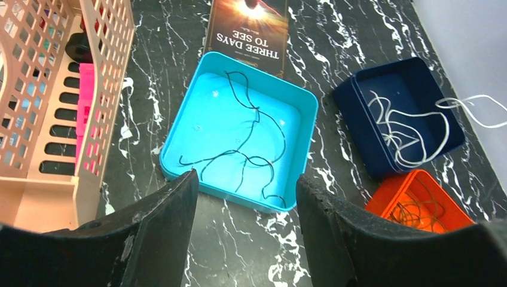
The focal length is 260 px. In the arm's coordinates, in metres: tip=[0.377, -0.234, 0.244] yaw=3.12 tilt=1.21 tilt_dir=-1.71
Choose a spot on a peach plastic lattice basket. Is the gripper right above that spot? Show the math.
Peach plastic lattice basket: at (48, 198)
Spot straight below the gripper: (198, 208)
Error right in the image ~ -0.179 m
Error up in the image ~ 0.005 m
Image right, in the arm's axes = (cos(yaw), sin(yaw)) = (cos(3.12), sin(3.12)) = (-1.000, 0.022)
Image up, in the arm's axes = (-sin(yaw), cos(yaw)) = (-0.022, -1.000)
Move = error right * image right + error up * image up = -0.179 * (-1.000, 0.022) + 0.005 * (-0.022, -1.000) = (0.179, -0.009) m
Goal = tip + move = (0.377, -0.234) + (0.179, -0.009) = (0.556, -0.243) m
Length of the move = sqrt(0.179**2 + (-0.009)**2) = 0.179 m
Lined up (within 0.02 m)? 0.179 >= 0.02, so no
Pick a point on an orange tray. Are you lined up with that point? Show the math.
Orange tray: at (411, 200)
Spot straight below the gripper: (198, 208)
Error right in the image ~ 0.364 m
Error up in the image ~ 0.019 m
Image right, in the arm's axes = (cos(yaw), sin(yaw)) = (cos(3.12), sin(3.12)) = (-1.000, 0.022)
Image up, in the arm's axes = (-sin(yaw), cos(yaw)) = (-0.022, -1.000)
Move = error right * image right + error up * image up = 0.364 * (-1.000, 0.022) + 0.019 * (-0.022, -1.000) = (-0.364, -0.011) m
Goal = tip + move = (0.377, -0.234) + (-0.364, -0.011) = (0.013, -0.245) m
Length of the move = sqrt((-0.364)**2 + (-0.011)**2) = 0.364 m
Lined up (within 0.02 m)? 0.364 >= 0.02, so no
